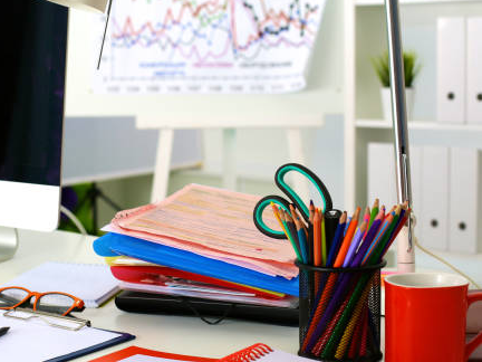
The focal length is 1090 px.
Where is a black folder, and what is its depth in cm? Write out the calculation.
Pixel: (204, 308)
Edge pixels: (115, 299), (298, 317)
Apparent span = √((298 - 115)² + (317 - 299)²) = 184 px
Physical span ≈ 24.7 cm
Distance from the camera = focal length · physical span / apparent span = 1090 · 24.7 / 184 = 146.3 cm
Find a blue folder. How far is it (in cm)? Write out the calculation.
Pixel: (190, 262)
Edge pixels: (94, 241), (297, 288)
Apparent span = √((297 - 94)² + (288 - 241)²) = 208 px
Physical span ≈ 27.8 cm
Distance from the camera = focal length · physical span / apparent span = 1090 · 27.8 / 208 = 145.7 cm
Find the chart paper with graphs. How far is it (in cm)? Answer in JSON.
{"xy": [214, 9], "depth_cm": 337.8}
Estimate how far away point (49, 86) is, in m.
1.654
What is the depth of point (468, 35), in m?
3.067
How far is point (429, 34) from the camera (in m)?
3.607
